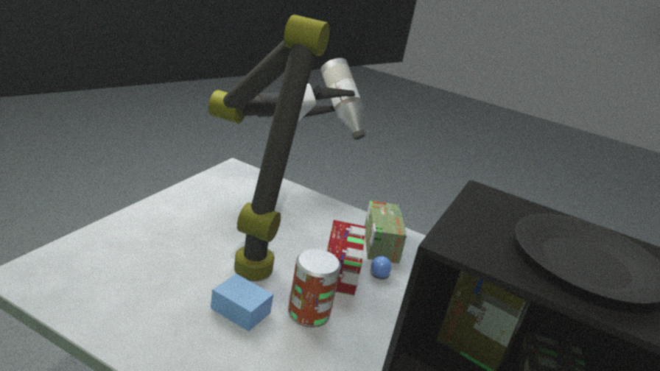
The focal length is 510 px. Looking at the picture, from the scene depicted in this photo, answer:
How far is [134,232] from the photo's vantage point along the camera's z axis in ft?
3.306

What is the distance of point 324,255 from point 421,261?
0.226 meters

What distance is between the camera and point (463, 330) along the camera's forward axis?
0.826m

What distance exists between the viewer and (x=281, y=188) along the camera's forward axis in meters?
1.271

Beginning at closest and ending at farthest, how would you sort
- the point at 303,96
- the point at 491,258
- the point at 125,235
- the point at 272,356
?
the point at 491,258
the point at 272,356
the point at 303,96
the point at 125,235

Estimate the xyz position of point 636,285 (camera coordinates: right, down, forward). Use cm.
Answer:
(38.8, 12.7, 65.0)

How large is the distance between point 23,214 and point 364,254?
5.957 ft

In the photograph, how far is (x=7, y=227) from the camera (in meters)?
2.126

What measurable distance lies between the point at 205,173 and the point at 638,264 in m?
0.941

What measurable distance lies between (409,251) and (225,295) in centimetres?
44.8

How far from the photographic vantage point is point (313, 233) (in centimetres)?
111.2

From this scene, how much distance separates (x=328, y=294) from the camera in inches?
32.71

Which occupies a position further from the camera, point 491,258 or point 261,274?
point 261,274

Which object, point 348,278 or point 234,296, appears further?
point 348,278

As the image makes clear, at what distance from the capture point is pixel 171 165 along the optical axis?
2.854 meters

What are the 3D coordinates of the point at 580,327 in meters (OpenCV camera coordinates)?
(0.423, 0.240, 0.868)

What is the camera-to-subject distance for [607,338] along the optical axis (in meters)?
0.852

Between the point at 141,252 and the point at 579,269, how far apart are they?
0.734 metres

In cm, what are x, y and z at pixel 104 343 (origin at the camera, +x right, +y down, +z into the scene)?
(-33.0, 23.2, 75.2)

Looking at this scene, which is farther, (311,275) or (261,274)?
(261,274)

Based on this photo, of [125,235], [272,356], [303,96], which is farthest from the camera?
[125,235]

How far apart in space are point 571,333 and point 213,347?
600 millimetres

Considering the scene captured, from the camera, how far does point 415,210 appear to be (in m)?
2.875
